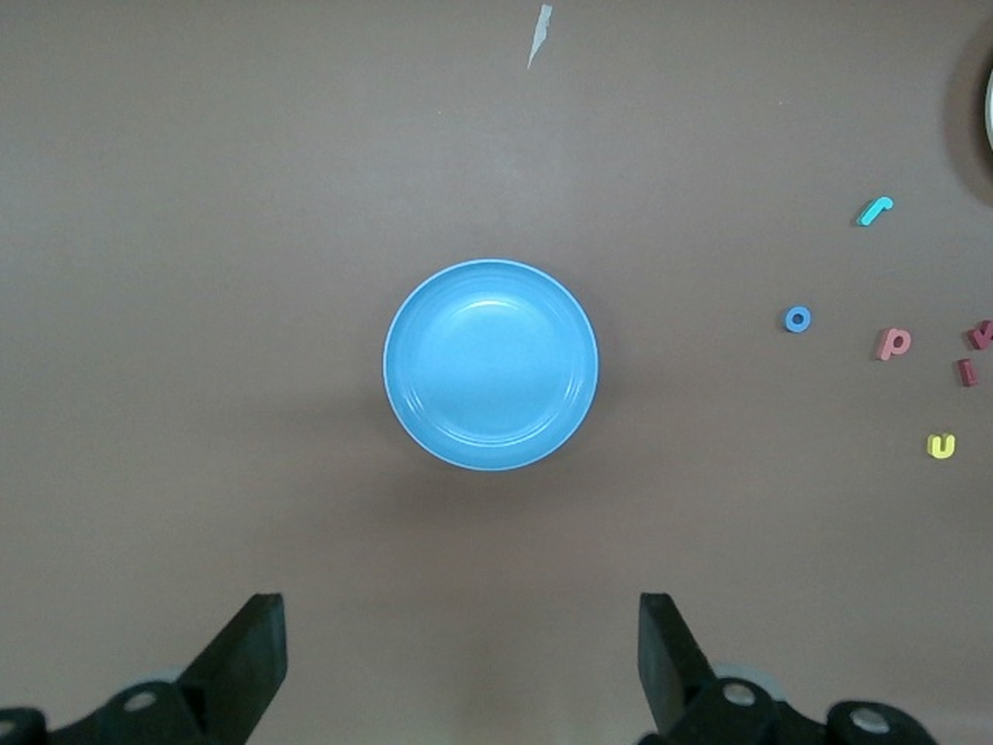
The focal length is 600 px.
(1) Report the distance the blue plate near x=491, y=342 lies ahead of the fingertips along the gripper's heading. Tell me briefly.
Solution: Around 0.410 metres to go.
(2) Which way in the onboard image, up or down, gets the tool pointing at the blue plate near x=491, y=342? Tell me briefly.
Solution: Up, as the camera sees it.
